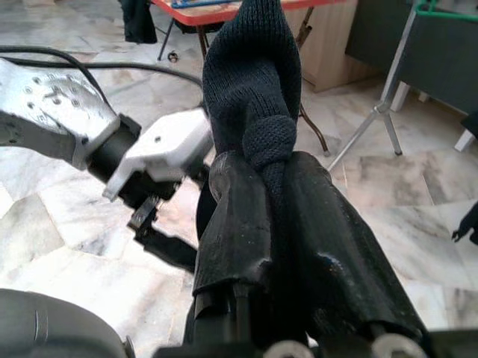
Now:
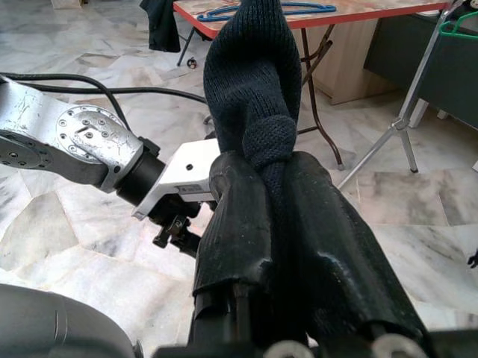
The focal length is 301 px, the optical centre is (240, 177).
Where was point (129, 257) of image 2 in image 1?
[118, 255]
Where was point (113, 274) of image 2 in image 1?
[102, 273]
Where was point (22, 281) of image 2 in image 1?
[7, 286]
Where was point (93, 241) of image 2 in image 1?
[80, 241]
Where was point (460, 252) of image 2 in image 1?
[445, 229]
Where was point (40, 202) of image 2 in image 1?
[23, 205]
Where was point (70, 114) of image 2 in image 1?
moved
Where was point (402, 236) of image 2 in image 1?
[389, 217]
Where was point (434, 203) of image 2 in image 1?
[418, 184]
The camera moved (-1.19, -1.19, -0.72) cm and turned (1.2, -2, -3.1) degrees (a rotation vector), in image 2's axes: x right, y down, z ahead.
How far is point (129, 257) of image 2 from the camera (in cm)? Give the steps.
Same point in image 1: (118, 255)
Lens distortion: small
Without the rotation = (118, 255) rotated by (-1.2, 2, 3.1) degrees = (125, 254)
Disparity in x = 125 − 129 = -4 px, too small to triangulate
Depth by eye ≈ 101.5 cm
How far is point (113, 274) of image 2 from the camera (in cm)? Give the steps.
Same point in image 1: (102, 273)
Lens distortion: small
Without the rotation = (102, 273) rotated by (-1.2, 2, 3.1) degrees = (109, 271)
Disparity in x = 109 − 113 = -4 px, too small to triangulate
Depth by eye ≈ 97.4 cm
